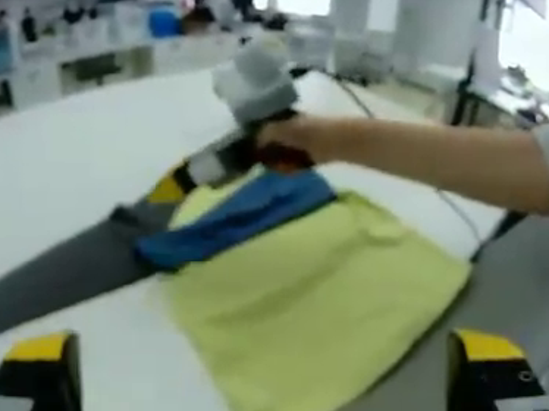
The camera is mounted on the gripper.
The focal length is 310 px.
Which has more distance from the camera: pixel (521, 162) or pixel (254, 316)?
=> pixel (254, 316)
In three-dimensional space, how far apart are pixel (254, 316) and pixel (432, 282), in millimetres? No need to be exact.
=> 238 mm
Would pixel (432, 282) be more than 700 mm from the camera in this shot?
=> no
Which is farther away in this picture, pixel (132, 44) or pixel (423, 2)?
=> pixel (423, 2)
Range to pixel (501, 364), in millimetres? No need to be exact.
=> 72 mm
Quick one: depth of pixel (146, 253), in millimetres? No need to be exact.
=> 363 mm
